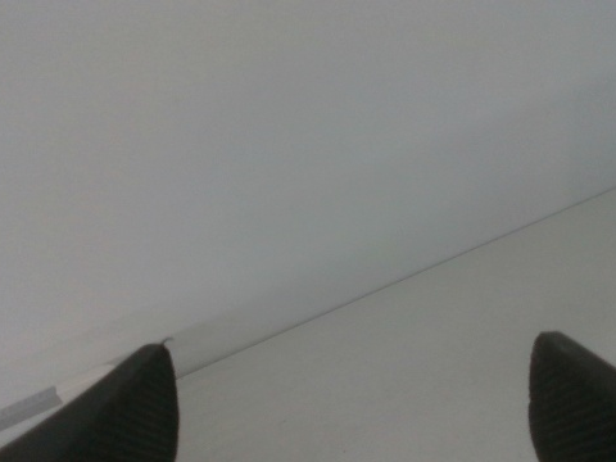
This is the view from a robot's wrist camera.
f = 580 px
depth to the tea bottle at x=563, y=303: Can't see any tea bottle.
pixel of the pale back wall: x=245, y=141
the surface at x=539, y=208 z-depth: 76 centimeters.
camera-to-surface at x=445, y=390 distance: 61 centimeters.
